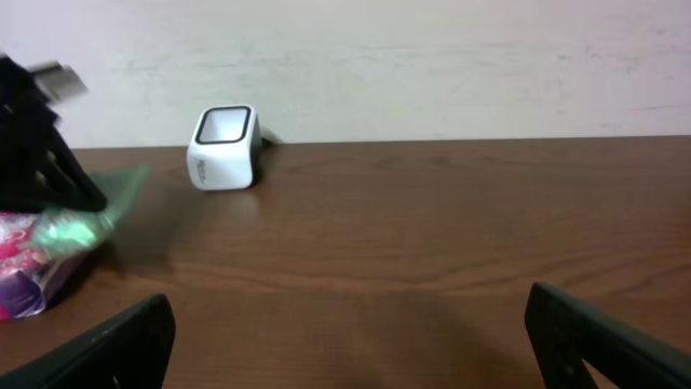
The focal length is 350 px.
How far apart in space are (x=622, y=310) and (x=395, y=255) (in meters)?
0.193

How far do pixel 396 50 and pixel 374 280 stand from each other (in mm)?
367

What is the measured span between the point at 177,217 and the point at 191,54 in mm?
285

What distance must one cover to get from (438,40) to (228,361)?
497 mm

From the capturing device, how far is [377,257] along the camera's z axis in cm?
35.8

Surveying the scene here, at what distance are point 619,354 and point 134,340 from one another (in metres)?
0.098

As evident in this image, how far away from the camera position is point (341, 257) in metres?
0.362

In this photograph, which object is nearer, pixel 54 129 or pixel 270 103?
pixel 54 129

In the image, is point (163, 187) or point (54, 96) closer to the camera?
point (54, 96)

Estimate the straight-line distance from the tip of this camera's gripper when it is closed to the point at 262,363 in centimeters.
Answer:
20.5

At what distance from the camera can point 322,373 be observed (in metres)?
0.256

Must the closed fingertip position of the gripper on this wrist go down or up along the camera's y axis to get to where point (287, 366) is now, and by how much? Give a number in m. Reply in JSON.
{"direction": "down", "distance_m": 0.095}

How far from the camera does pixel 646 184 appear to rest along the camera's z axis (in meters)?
0.443

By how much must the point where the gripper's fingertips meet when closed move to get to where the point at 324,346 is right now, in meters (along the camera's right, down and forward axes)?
(-0.014, 0.086, 0.180)

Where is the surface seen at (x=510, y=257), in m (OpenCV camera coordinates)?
(0.166, 0.064, 0.345)

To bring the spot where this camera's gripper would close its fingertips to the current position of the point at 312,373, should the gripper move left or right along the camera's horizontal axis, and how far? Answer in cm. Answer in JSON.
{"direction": "left", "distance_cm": 2.2}

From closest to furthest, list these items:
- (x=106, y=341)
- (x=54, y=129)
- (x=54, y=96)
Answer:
(x=106, y=341) < (x=54, y=129) < (x=54, y=96)

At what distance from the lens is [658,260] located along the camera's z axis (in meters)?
0.328

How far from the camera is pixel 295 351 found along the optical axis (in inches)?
10.74

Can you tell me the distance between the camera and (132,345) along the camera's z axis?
76 millimetres

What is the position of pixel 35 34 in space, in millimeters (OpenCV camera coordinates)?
(-506, -262, 573)

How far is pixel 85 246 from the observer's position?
303 millimetres

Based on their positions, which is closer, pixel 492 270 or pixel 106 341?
pixel 106 341

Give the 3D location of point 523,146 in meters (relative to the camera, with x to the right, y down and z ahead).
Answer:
(0.290, -0.075, 0.559)

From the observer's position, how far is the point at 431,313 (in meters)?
0.294

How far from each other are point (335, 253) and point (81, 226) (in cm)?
22.9

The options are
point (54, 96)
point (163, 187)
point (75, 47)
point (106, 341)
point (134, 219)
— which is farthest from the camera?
point (75, 47)
